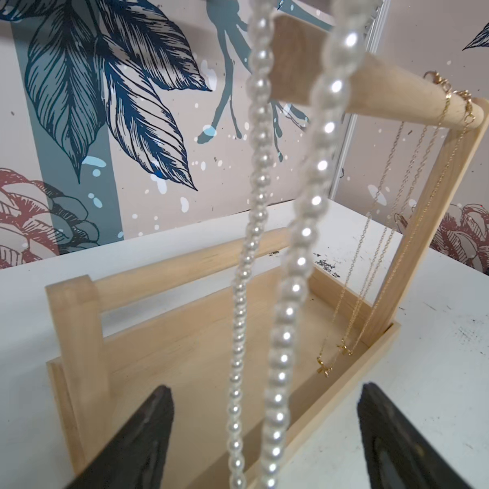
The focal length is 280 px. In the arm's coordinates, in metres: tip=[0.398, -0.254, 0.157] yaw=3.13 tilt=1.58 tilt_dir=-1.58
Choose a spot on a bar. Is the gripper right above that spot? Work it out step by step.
Bar: at (397, 91)
Spot straight below the gripper: (265, 394)
Gap right in the picture: about 0.033 m
Gap up in the picture: about 0.049 m
Picture right, in the arm's axes = (cos(yaw), sin(yaw)) = (cos(3.13), sin(3.13)) = (-1.000, 0.012)
Picture up, in the arm's axes = (-sin(yaw), cos(yaw)) = (-0.012, -1.000)
Move = gap right * picture right + gap up * picture up = 0.033 * (-1.000, 0.012) + 0.049 * (-0.012, -1.000) = (-0.034, -0.049) m
New position = tip + move = (0.398, -0.254) + (-0.034, -0.049) = (0.364, -0.303) m
Length of the move = sqrt((-0.034)^2 + (-0.049)^2) = 0.060 m
Lined up (within 0.02 m)? 0.060 >= 0.02, so no
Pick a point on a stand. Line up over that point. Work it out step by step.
Stand: at (430, 211)
Spot straight below the gripper: (265, 394)
Gap right in the picture: about 0.148 m
Gap up in the picture: about 0.171 m
Picture right, in the arm's axes = (cos(yaw), sin(yaw)) = (cos(3.13), sin(3.13)) = (-1.000, 0.012)
Picture up, in the arm's axes = (-sin(yaw), cos(yaw)) = (-0.012, -1.000)
Move = gap right * picture right + gap up * picture up = 0.148 * (-1.000, 0.012) + 0.171 * (-0.012, -1.000) = (-0.150, -0.169) m
New position = tip + move = (0.398, -0.254) + (-0.150, -0.169) = (0.248, -0.423) m
Length of the move = sqrt((-0.150)^2 + (-0.169)^2) = 0.226 m
Lined up to begin with (within 0.02 m)? 0.226 >= 0.02, so no
